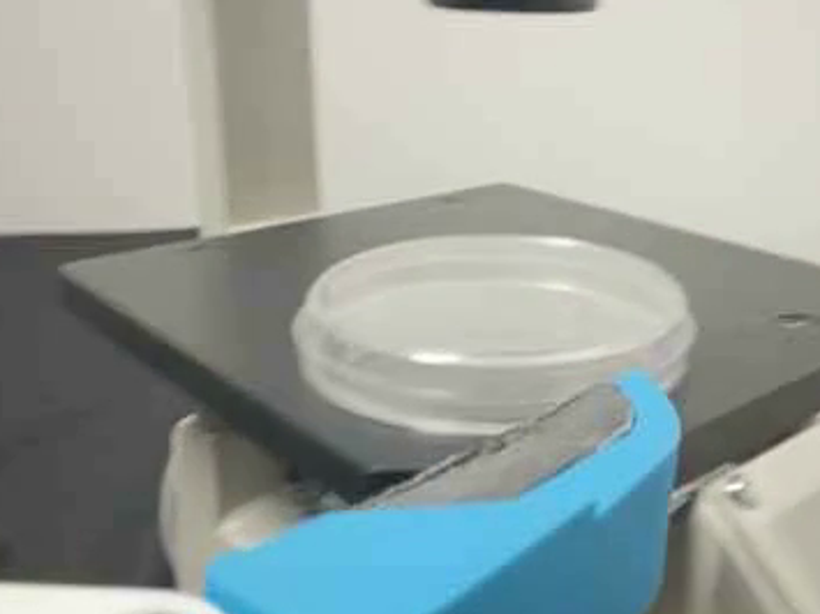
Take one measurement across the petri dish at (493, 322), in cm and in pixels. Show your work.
True size ≈ 8.9 cm
Edge pixels: (294, 334), (696, 334)
Apparent size = 696 - 294 = 402 px
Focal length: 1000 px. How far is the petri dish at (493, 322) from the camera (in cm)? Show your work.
Distance from the camera = focal length · true size / apparent size = 1000 · 8.9 / 402 = 22.1 cm
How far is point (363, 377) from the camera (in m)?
0.20
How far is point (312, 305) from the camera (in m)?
0.22
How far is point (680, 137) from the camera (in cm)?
47.3
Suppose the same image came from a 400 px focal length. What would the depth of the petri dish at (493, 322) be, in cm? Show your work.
Distance from the camera = focal length · true size / apparent size = 400 · 8.9 / 402 = 8.9 cm
